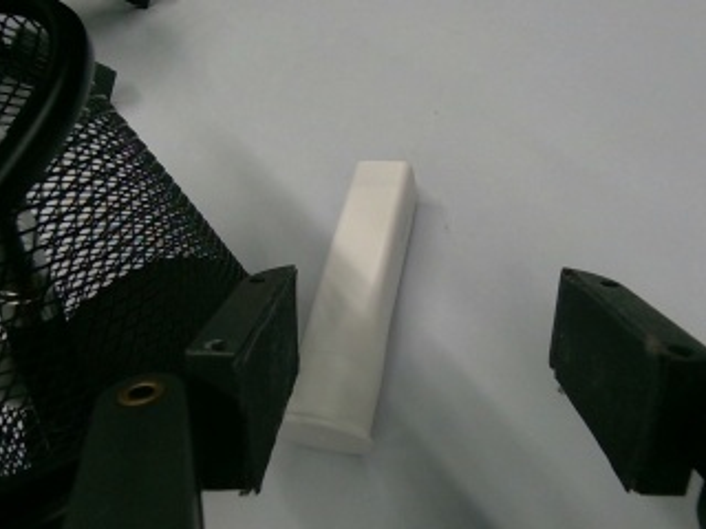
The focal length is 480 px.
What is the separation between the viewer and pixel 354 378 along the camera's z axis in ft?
0.39

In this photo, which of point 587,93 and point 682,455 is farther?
point 587,93

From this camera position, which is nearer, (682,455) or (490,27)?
(682,455)

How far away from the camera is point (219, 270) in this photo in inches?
4.48

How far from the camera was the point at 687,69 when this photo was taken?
17.6cm

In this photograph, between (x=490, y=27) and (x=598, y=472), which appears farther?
(x=490, y=27)

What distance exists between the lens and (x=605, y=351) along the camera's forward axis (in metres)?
0.08

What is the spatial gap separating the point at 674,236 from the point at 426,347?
0.272 feet

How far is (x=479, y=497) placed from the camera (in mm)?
116

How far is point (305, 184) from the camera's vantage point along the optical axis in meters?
0.19

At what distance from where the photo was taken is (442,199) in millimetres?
168

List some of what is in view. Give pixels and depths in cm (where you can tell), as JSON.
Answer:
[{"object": "white bar", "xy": [360, 309], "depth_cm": 12.8}, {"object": "mesh cup", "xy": [47, 252]}]

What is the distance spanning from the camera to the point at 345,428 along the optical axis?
11.3cm

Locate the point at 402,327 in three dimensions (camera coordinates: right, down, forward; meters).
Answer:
(0.015, 0.019, 0.146)

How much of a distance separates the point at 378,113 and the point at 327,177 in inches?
1.51

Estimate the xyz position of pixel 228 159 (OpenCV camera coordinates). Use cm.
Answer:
(-5.2, -4.4, 20.6)

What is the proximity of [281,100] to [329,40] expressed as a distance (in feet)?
0.15

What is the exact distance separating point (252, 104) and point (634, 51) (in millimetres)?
165
